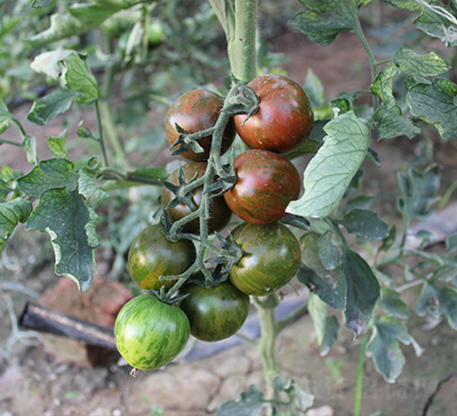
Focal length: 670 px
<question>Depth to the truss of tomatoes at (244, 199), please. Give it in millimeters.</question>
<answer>392 millimeters.</answer>
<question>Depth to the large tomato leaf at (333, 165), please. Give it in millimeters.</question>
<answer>360 millimeters.</answer>
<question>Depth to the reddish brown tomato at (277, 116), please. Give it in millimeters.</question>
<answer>394 millimeters.</answer>
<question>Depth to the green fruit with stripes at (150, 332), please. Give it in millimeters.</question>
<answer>391 millimeters.</answer>
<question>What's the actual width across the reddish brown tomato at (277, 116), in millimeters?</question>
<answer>46 millimeters.</answer>
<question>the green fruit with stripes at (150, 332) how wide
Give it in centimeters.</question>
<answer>4.4 centimeters.</answer>
